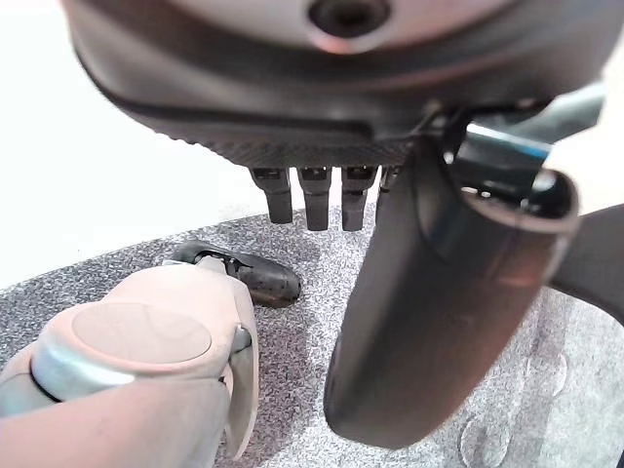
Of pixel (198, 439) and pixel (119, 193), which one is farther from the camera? pixel (119, 193)
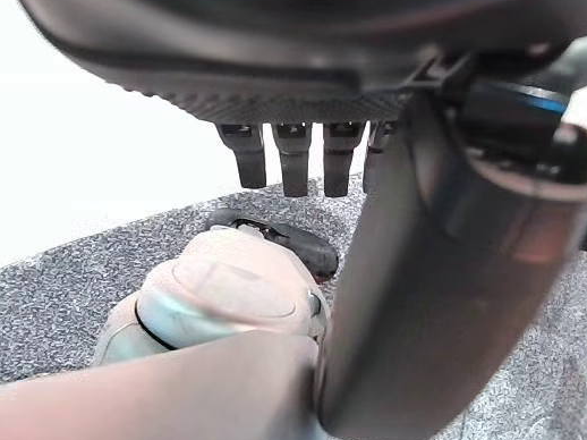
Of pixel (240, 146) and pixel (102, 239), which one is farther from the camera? pixel (102, 239)
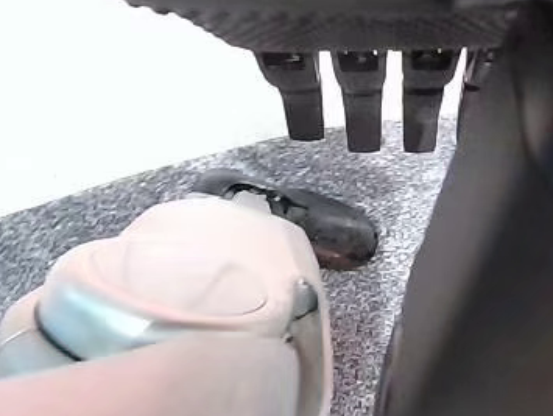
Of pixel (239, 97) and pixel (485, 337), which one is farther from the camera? pixel (239, 97)
